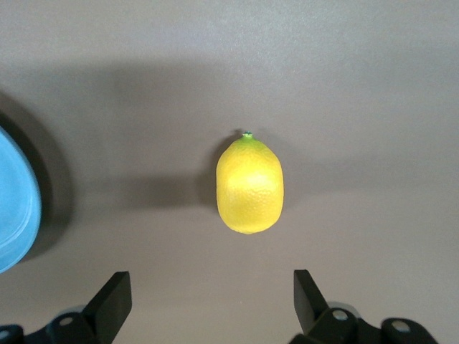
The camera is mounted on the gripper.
Relative to the gripper, how far over to the left or right is the yellow lemon at pixel 250,185?
Approximately 2.7 cm right.

What would it take, sideways and vertically, for the arm to point at the empty blue plate at pixel 14,208?
Move 19.1 cm left and 1.6 cm up to align with the empty blue plate at pixel 14,208.

What's the end-effector-frame vertical offset between the gripper's line and the yellow lemon at pixel 250,185?
Around 4.4 cm up, I think.

Checking: how far is the yellow lemon at pixel 250,185 from my camera right now?
Roughly 21.6 cm.

How far ahead of the fingertips, in the direction they point, is the empty blue plate at pixel 14,208?
About 9.8 cm.

